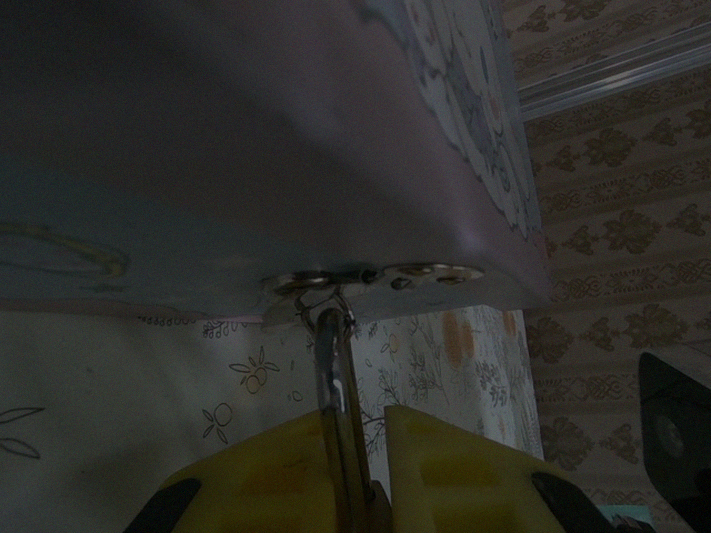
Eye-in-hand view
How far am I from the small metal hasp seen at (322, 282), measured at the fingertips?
1.7 inches
